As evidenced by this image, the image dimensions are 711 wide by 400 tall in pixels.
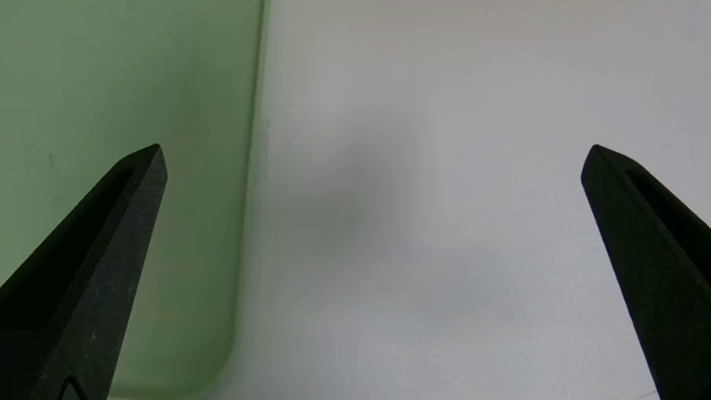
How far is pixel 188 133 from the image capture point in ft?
0.913

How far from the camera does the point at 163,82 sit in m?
0.283

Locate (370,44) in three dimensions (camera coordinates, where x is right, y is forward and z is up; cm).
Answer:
(0.8, 29.2, 8.3)

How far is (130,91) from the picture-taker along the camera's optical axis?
11.08 inches

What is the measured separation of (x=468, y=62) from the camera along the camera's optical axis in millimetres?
292

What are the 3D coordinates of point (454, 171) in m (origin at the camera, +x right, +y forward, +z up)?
(0.050, 0.281, 0.014)

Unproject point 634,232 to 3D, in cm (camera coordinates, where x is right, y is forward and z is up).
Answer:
(5.0, 10.0, -0.6)

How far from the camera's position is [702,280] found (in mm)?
83

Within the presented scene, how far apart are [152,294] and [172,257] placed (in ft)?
0.066

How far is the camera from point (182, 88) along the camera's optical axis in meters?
0.283

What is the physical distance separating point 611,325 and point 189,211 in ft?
0.697

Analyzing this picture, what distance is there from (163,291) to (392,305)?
112 millimetres

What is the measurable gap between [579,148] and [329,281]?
144 millimetres

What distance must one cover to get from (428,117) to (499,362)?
0.410 ft

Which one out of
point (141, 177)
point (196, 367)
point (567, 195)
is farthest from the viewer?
point (567, 195)

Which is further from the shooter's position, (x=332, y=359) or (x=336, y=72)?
(x=336, y=72)

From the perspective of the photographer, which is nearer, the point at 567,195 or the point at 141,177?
the point at 141,177

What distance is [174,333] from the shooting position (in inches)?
10.27

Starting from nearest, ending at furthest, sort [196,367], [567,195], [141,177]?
[141,177] → [196,367] → [567,195]

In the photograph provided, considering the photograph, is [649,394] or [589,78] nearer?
[649,394]

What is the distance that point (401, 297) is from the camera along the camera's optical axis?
26.8 centimetres

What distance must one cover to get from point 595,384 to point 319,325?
0.435ft

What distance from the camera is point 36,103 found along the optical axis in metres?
0.279
